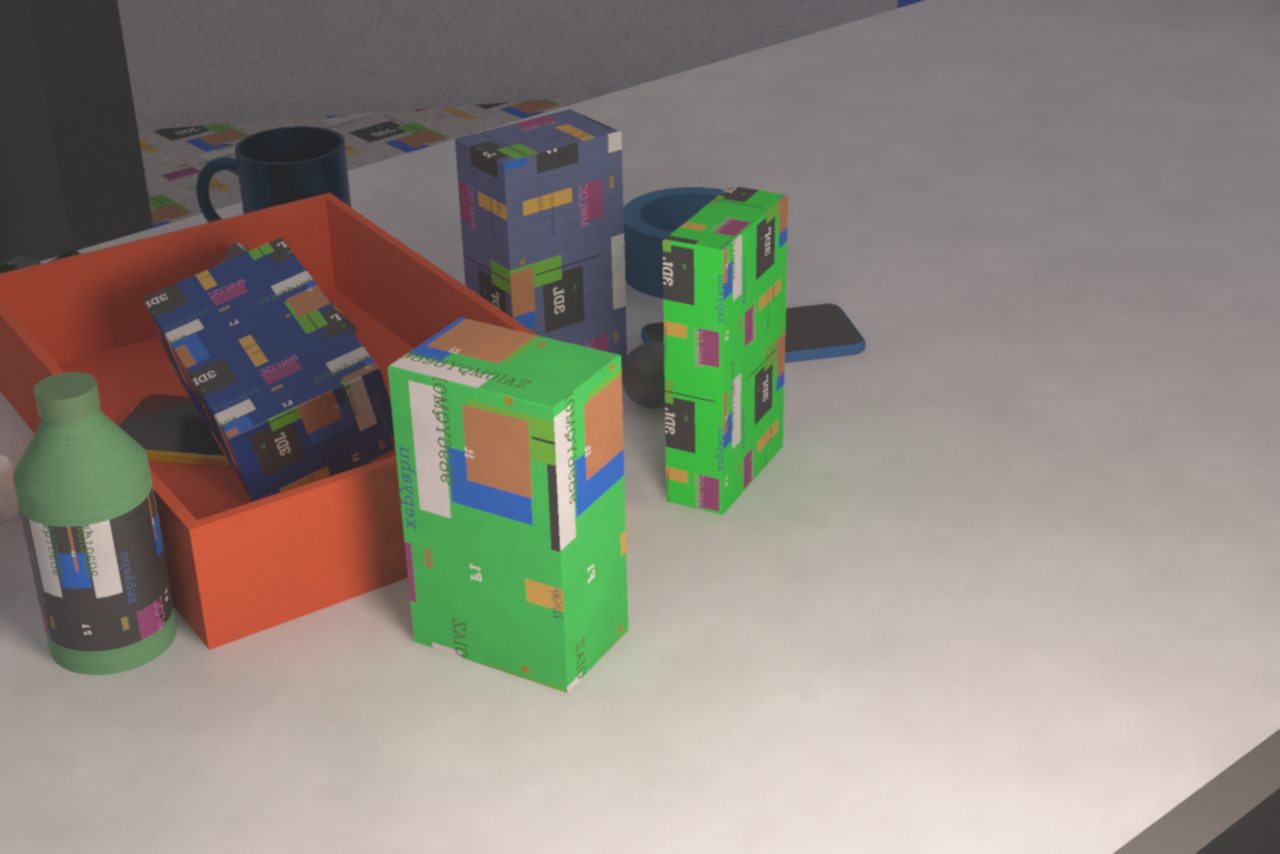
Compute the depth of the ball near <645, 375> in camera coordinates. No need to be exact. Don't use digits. forty-six inches
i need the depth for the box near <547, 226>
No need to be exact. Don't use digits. forty-six inches
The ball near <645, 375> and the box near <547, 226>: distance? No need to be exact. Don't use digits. four inches
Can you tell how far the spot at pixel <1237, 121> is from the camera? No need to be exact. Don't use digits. sixty-five inches
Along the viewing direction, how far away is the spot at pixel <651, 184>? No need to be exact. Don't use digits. sixty-one inches
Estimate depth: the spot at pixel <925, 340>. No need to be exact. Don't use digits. fifty inches
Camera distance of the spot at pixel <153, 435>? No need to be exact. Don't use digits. forty-six inches
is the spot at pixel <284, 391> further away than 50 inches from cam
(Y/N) N
